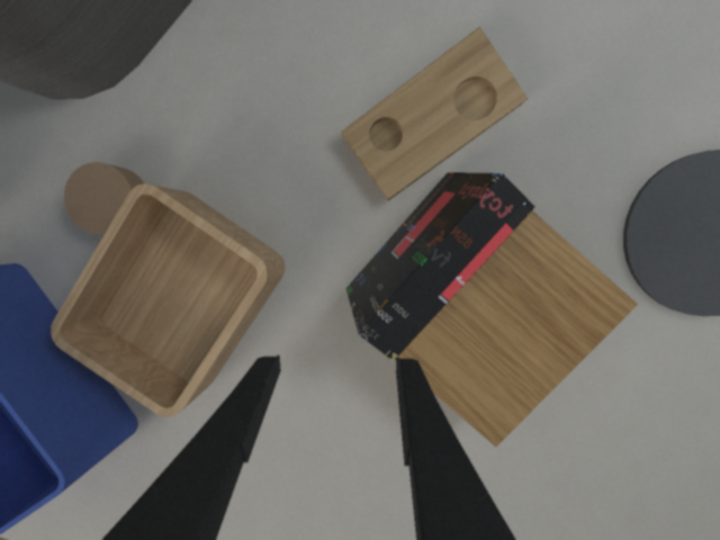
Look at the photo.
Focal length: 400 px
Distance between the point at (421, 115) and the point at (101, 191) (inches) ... 7.6
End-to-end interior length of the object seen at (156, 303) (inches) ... 3.9
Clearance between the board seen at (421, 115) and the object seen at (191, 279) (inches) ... 2.9
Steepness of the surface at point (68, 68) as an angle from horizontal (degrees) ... 90
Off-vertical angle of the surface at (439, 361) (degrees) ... 90
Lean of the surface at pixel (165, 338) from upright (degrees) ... 90
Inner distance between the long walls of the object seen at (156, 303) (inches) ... 3.0
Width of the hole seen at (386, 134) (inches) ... 0.8
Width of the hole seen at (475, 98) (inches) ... 0.9
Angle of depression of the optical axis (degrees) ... 83
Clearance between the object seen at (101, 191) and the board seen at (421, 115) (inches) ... 5.1
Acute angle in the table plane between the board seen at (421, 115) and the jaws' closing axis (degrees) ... 36
